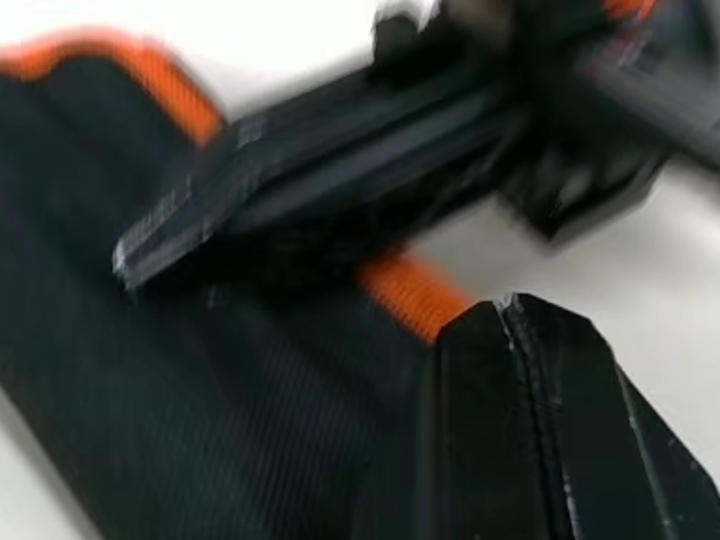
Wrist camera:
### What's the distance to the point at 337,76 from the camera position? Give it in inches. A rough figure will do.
The z-distance from the camera to the point at 337,76 is 5 inches.

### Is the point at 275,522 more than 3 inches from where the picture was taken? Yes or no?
yes

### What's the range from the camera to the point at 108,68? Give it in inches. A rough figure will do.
From the lens, the point at 108,68 is about 7 inches away.

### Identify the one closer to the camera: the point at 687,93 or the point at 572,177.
Comparing the point at 687,93 with the point at 572,177, the nearer to the camera is the point at 687,93.

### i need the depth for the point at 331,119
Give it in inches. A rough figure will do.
In this image, the depth of the point at 331,119 is roughly 5 inches.

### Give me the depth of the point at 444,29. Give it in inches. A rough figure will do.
The picture puts the point at 444,29 at a depth of 5 inches.

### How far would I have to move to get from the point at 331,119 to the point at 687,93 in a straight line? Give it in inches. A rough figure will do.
The direct distance between the point at 331,119 and the point at 687,93 works out to 2 inches.

